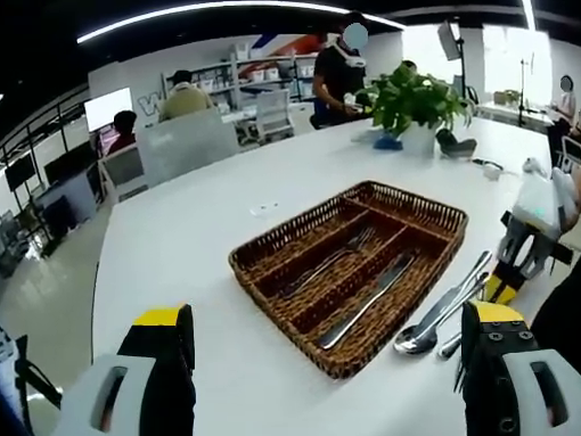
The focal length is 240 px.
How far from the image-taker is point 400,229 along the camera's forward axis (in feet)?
1.24

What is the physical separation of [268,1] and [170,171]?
3.31 metres

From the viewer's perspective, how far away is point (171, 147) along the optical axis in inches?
37.88

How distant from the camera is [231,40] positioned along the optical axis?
3493 millimetres

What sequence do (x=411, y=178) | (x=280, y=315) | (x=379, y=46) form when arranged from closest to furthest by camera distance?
(x=280, y=315)
(x=411, y=178)
(x=379, y=46)

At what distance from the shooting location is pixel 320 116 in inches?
66.02

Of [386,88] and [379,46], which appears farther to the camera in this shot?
[379,46]

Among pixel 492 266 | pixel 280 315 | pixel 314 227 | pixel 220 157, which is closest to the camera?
pixel 280 315

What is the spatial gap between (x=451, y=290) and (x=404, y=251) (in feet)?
0.36

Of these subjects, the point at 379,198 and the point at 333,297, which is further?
the point at 379,198

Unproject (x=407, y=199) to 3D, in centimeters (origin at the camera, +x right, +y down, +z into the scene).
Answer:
(23.8, -3.6, 45.0)

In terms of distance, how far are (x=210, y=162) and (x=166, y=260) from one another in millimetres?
707

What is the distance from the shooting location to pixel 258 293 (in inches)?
11.67

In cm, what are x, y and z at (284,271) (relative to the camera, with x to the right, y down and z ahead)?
(-1.0, 7.8, 34.5)

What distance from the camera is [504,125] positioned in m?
1.13

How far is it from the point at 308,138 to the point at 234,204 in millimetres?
679

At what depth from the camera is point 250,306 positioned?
1.108 feet

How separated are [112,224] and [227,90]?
400.1 cm

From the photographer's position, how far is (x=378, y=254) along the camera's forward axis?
33.0 centimetres

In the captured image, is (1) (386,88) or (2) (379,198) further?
(1) (386,88)

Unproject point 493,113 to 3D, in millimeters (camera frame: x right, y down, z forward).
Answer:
(2551, -1318, 2012)

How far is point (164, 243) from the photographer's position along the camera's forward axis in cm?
52.3

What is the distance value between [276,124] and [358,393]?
2.64 metres
